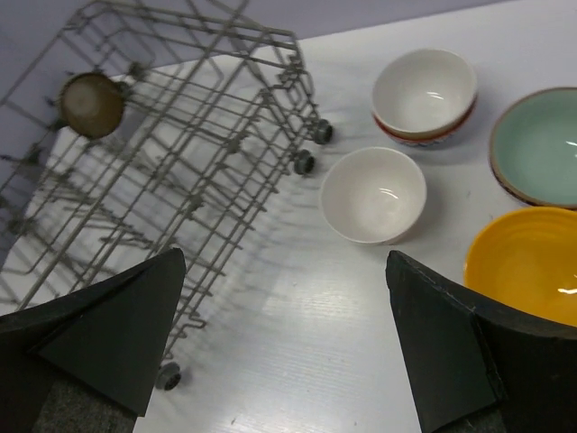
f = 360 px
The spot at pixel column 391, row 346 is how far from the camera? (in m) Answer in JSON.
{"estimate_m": 0.381}
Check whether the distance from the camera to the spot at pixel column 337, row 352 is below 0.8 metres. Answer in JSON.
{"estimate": true}
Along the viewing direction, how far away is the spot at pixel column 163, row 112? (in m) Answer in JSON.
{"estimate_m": 0.292}
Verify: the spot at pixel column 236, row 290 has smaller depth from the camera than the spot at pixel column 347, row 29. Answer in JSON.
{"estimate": true}
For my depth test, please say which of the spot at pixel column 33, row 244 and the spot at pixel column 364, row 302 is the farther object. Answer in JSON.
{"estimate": "spot at pixel column 33, row 244"}
